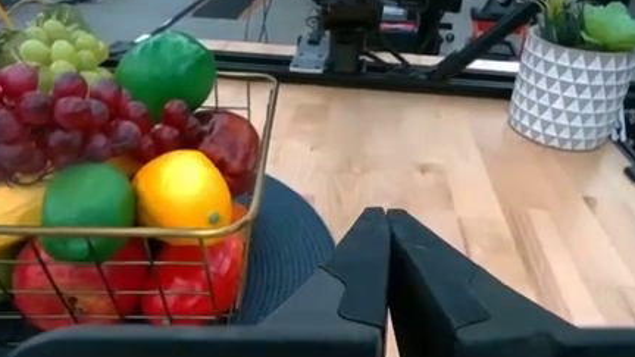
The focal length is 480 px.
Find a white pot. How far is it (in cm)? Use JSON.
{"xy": [573, 81], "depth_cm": 54.9}
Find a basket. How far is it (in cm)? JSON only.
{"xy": [90, 296], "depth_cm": 28.0}
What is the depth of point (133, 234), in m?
0.226
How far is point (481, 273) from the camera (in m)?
0.074
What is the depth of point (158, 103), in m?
0.349
